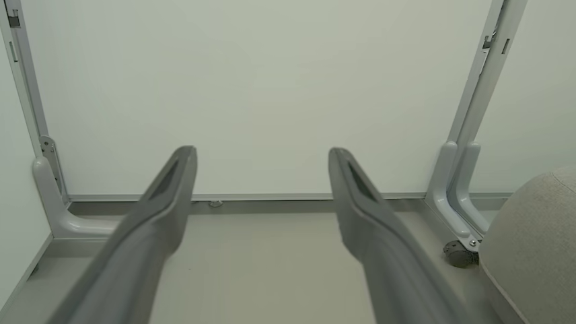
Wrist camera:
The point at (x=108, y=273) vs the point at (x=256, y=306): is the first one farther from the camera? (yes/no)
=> No.
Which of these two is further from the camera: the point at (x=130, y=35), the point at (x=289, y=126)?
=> point at (x=289, y=126)
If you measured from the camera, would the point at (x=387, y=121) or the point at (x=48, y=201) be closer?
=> point at (x=48, y=201)
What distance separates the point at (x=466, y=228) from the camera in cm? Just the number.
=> 84
